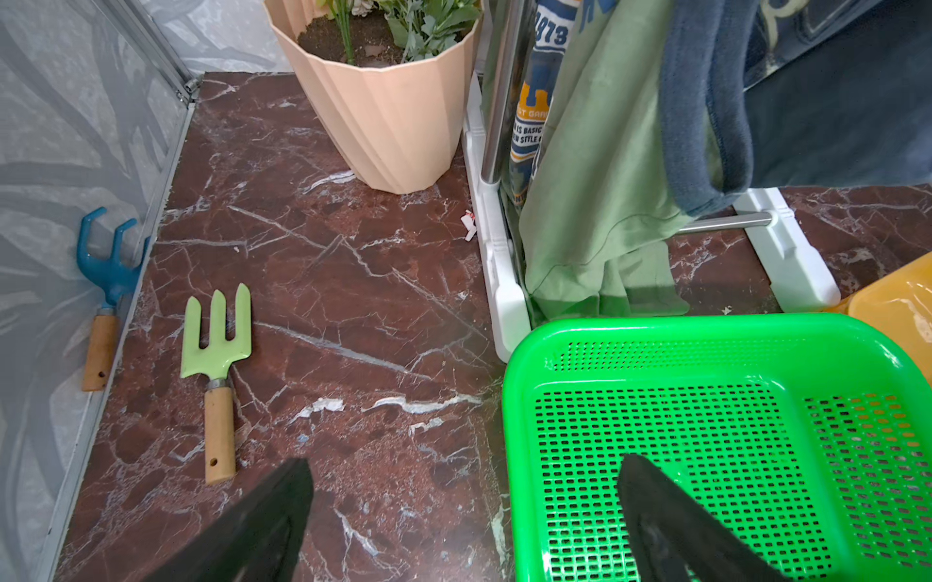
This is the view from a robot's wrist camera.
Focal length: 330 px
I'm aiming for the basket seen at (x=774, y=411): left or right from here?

right

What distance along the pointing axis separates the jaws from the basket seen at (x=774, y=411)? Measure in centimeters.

20.5 cm

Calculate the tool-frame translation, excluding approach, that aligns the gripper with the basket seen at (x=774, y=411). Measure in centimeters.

34.9 cm to the right / 19.0 cm down

